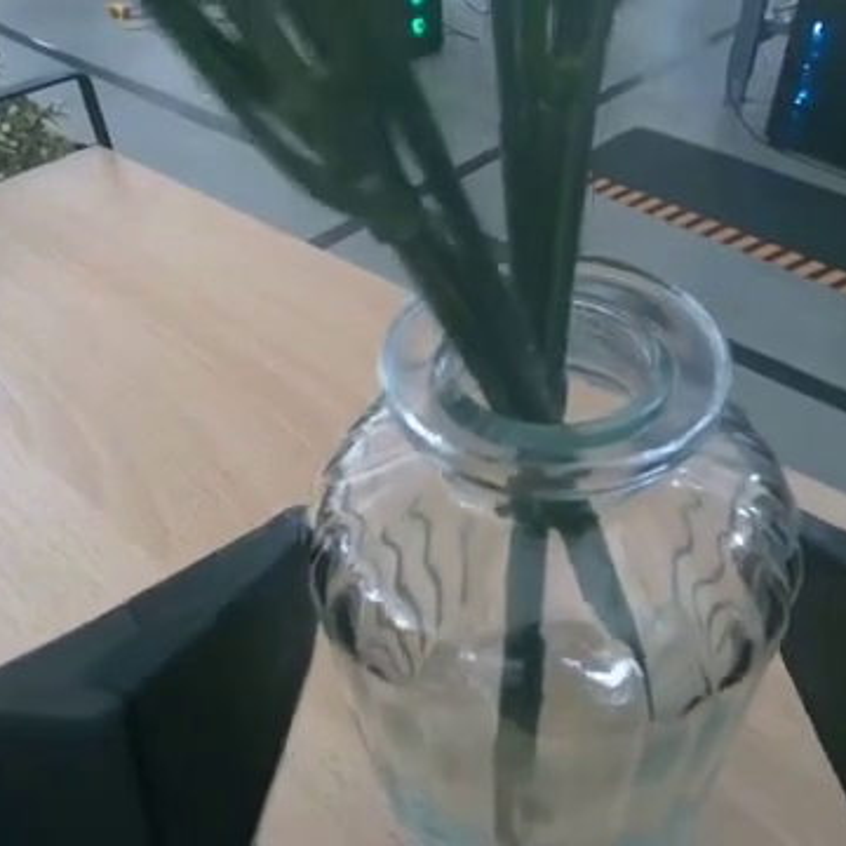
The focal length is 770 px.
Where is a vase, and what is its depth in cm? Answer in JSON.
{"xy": [560, 565], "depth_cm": 8.3}
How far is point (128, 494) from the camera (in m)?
0.19
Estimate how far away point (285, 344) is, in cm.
22.7
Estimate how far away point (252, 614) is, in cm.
7.8
